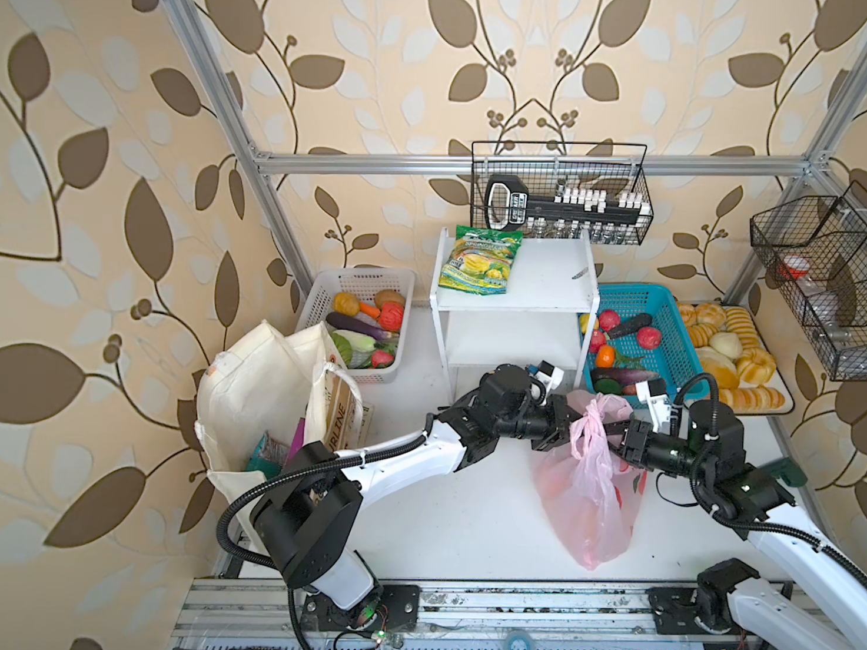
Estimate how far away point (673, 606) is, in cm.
73.4
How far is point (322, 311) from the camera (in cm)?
112.8
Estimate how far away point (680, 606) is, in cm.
72.9
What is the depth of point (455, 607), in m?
0.764
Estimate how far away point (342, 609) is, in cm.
62.1
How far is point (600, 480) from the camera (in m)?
0.683
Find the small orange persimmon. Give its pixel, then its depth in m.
(605, 353), 1.043 m
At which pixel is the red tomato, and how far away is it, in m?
(391, 312), 1.093 m
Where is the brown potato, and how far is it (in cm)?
(350, 305), 114.0 cm
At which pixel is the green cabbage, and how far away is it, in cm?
(346, 352), 103.7 cm
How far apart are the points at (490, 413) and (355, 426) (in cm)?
32.1
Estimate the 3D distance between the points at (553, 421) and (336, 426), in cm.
43.6
